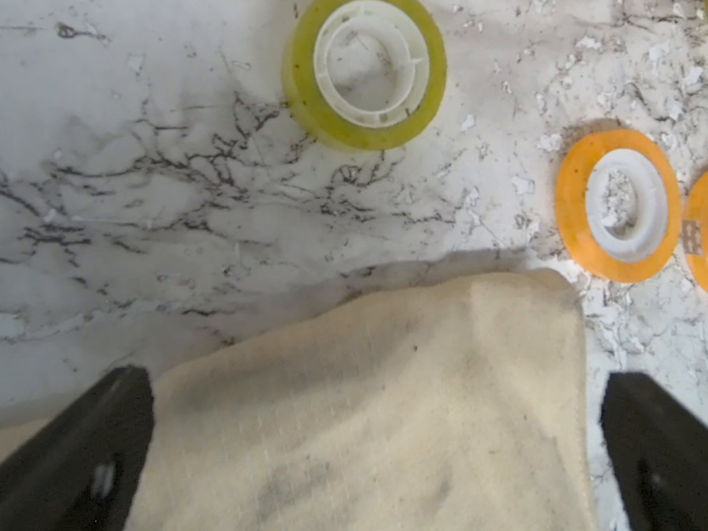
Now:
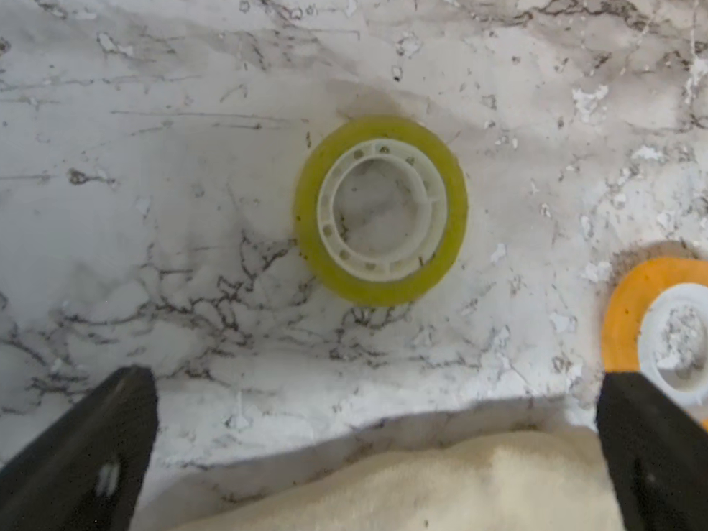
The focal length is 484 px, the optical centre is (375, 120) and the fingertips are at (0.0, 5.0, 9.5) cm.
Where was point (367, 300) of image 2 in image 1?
[360, 149]
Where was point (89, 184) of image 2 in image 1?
[78, 38]
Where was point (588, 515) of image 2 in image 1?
[550, 333]
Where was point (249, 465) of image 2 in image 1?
[248, 311]
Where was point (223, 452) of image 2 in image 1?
[223, 299]
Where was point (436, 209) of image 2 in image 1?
[419, 69]
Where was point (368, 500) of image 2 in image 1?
[364, 325]
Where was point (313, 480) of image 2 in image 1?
[308, 322]
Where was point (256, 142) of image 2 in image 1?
[246, 9]
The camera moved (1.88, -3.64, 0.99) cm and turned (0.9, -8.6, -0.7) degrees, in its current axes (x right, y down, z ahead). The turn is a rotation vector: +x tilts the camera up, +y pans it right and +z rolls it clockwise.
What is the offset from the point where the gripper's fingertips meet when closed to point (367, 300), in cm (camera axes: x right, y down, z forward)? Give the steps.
In image 1: (360, 149)
Lens distortion: small
Without the rotation = (360, 149) rotated by (-0.9, 8.6, 0.7) degrees = (433, 157)
Shift in y = 157 − 300 = -143 px
Pixels from centre = 157 − 120 = 37 px
Depth = (focal length × move down − pixels from centre × move ahead) / shift = (484 × (-3.64) − 37 × 0.99) / (-143) = (-1761.76 − 36.63) / (-143) = -1798.39 / (-143) = 12.6 cm
Right of the camera ≈ -0.2 cm
Down from the camera ≈ 4.4 cm
From the fingertips = (right, down, depth) − fingertips = (-0.2, 4.4, 12.6) − (0.0, 5.0, 9.5) = (-0.2, -0.6, 3.1) cm
Between the fingers? no
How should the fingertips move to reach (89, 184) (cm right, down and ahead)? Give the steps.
In image 1: (78, 38)
Lens distortion: small
Without the rotation = (78, 38) rotated by (-0.9, 8.6, 0.7) degrees = (172, 49)
Shift in y = 49 − 184 = -135 px
Pixels from centre = 49 − 120 = -71 px
Depth = (focal length × move down − pixels from centre × move ahead) / shift = (484 × (-3.64) − (-71) × 0.99) / (-135) = (-1761.76 − (-70.29)) / (-135) = -1691.47 / (-135) = 12.5 cm
Right of the camera ≈ -7.4 cm
Down from the camera ≈ 1.5 cm
From the fingertips = (right, down, depth) − fingertips = (-7.4, 1.5, 12.5) − (0.0, 5.0, 9.5) = (-7.4, -3.5, 3.0) cm
Between the fingers? no
